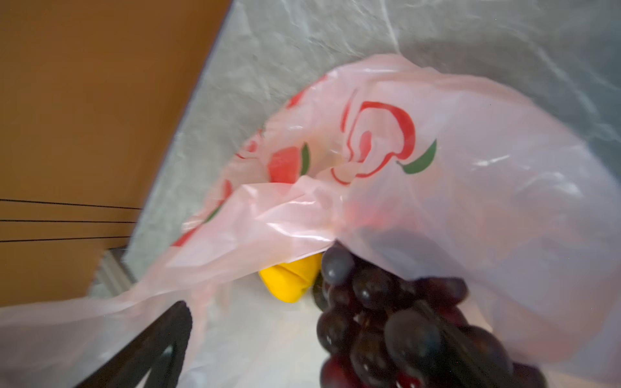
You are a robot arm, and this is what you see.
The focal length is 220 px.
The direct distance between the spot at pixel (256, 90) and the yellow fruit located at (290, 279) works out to 0.296 m.
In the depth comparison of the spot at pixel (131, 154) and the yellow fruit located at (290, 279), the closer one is the yellow fruit located at (290, 279).
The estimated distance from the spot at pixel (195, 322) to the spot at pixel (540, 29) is 0.577 m.
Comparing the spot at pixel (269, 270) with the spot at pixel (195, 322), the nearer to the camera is the spot at pixel (269, 270).
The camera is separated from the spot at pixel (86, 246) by 0.474 m.
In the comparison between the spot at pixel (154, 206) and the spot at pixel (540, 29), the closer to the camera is the spot at pixel (540, 29).
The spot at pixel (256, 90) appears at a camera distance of 0.378 m.
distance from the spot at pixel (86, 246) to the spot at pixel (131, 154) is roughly 0.216 m
